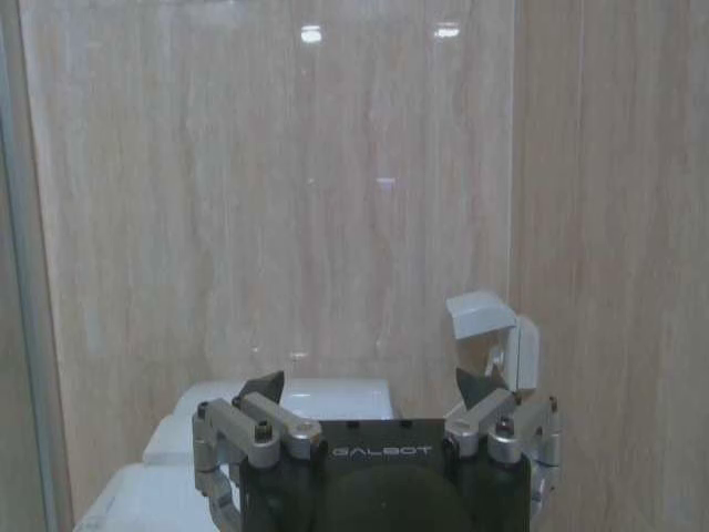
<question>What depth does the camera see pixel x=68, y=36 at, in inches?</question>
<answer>approximately 30.2 inches</answer>
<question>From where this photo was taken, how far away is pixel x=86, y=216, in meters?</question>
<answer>approximately 0.805 meters</answer>
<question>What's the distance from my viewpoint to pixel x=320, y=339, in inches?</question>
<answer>approximately 31.9 inches</answer>
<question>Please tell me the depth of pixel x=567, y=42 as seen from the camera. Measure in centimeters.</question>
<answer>approximately 54.5 centimeters</answer>
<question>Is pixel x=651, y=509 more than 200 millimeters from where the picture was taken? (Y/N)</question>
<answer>Y</answer>
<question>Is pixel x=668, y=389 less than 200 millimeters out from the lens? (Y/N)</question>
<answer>N</answer>
